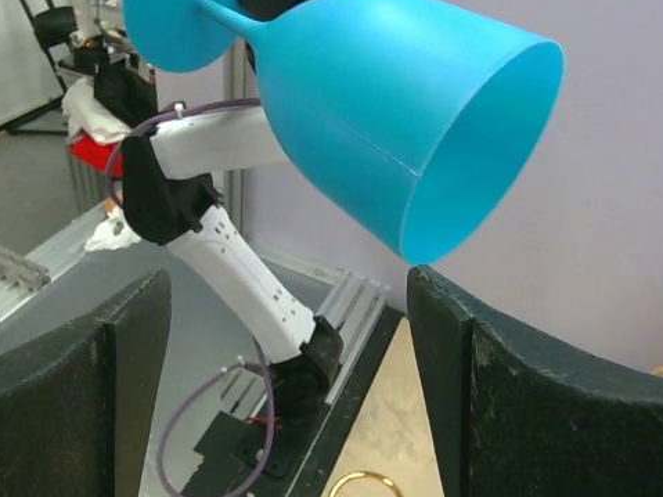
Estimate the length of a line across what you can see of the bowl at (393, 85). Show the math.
Actual size ≈ 18.0 cm
Edge pixels: (123, 19), (523, 167)
Apparent size = sqrt((523 - 123)^2 + (167 - 19)^2) = 427 px
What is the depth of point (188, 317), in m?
0.86
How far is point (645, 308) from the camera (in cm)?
74.5
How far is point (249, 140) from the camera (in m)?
0.49
